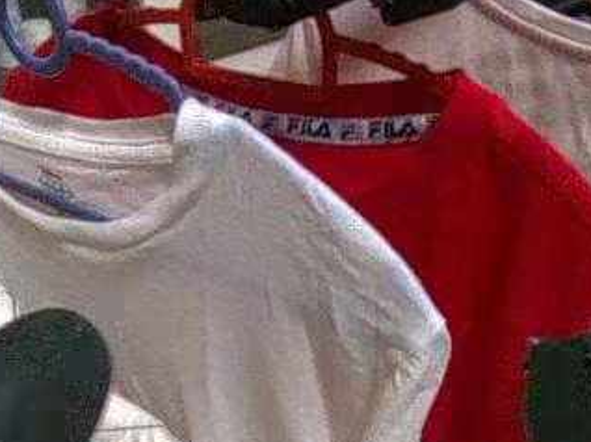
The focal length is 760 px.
### Work out how far the spot at column 428, row 93 is from the camera's viewpoint. Report lengths in cm. No need to be exact. Reply in plain English.
Roughly 31cm.

### Work out how far the spot at column 363, row 104 is from the camera's viewpoint. Report lengths in cm. No need to be exact. Reply in plain English.
Roughly 32cm.

### Work out how far the spot at column 404, row 197 is from the camera's viewpoint. Report lengths in cm. No need to be exact. Reply in plain English.
Roughly 33cm.

### Work out how far the spot at column 194, row 283 is from the camera's viewpoint. Report lengths in cm. No need to be exact. Reply in plain English.
Roughly 30cm.

